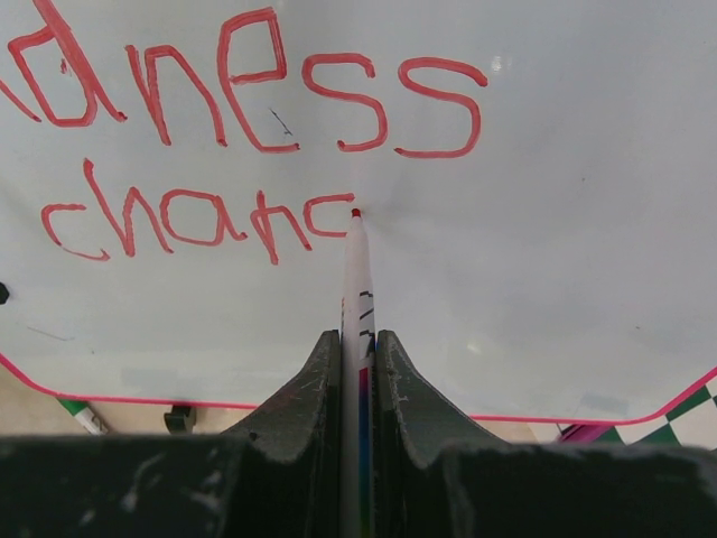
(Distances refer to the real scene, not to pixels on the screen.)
Measured point to point, the spot at (492, 365) and the spot at (102, 402) are 27.4 cm apart.
Between the spot at (102, 402) and the spot at (361, 130), the more distant from the lens is the spot at (102, 402).
Comparing the spot at (207, 28) and the spot at (578, 383), the more distant object is the spot at (578, 383).
The spot at (154, 36) lies at roughly 13.4 cm from the camera.
As far as I can tell, the spot at (474, 105) is 14.5 cm from the camera.
Seen from the camera, the spot at (492, 365) lies at a depth of 27.1 cm.
The distance separating the spot at (474, 105) and the spot at (207, 28) is roughly 7.8 cm.
